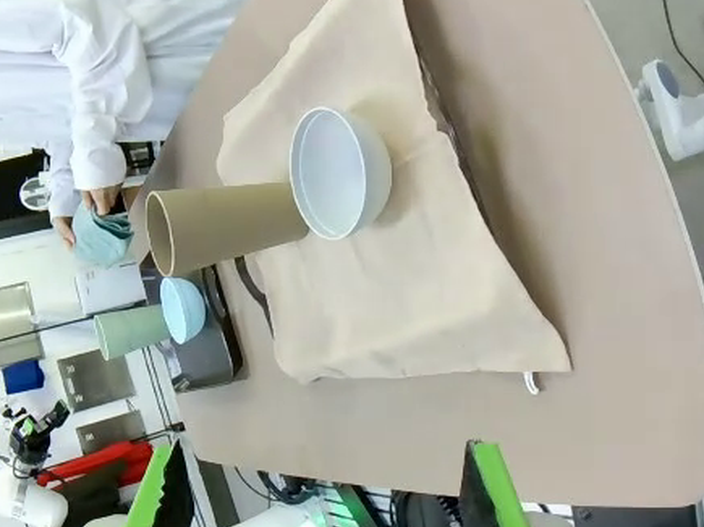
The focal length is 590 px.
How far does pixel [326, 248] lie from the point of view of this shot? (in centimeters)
It's roughly 62 centimeters from the lens.
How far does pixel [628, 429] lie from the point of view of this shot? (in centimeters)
It's roughly 36 centimeters from the lens.
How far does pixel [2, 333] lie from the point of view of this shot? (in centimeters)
It's roughly 388 centimeters from the lens.
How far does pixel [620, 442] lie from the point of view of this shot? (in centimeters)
It's roughly 37 centimeters from the lens.
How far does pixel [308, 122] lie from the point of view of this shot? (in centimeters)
It's roughly 51 centimeters from the lens.
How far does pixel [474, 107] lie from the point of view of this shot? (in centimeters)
It's roughly 43 centimeters from the lens.
